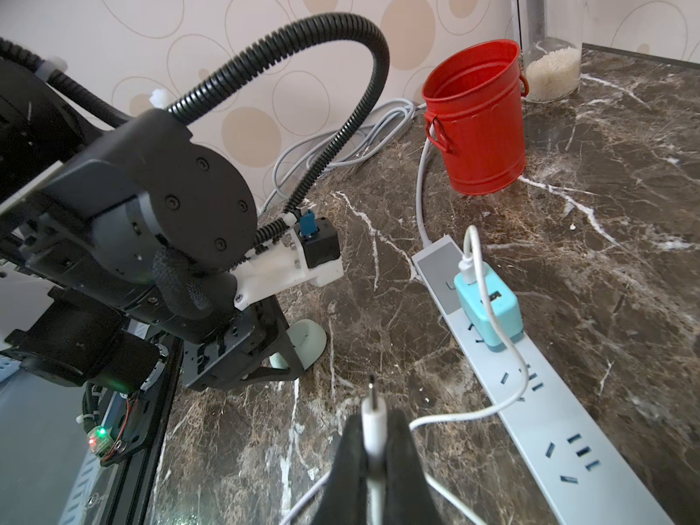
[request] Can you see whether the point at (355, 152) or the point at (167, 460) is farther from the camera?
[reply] point at (355, 152)
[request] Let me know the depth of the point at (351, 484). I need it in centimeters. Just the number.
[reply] 6.5
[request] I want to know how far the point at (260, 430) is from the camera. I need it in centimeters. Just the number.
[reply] 29.8
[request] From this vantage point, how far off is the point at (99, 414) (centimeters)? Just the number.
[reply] 41.8
